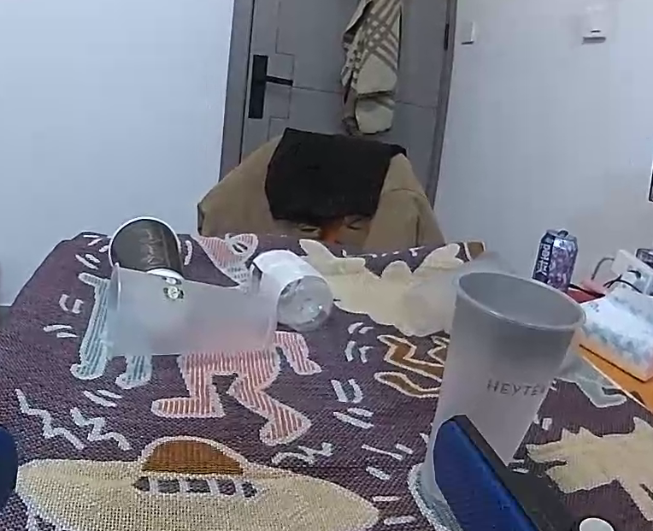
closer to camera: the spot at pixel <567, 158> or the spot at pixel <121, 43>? The spot at pixel <567, 158>.
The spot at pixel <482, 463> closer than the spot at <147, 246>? Yes.
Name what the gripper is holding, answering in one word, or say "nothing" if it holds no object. Nothing
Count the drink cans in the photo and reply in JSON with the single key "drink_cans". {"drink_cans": 1}
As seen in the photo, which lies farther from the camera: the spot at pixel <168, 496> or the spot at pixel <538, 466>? The spot at pixel <538, 466>.
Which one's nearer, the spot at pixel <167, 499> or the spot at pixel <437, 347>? The spot at pixel <167, 499>.
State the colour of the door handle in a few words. Black
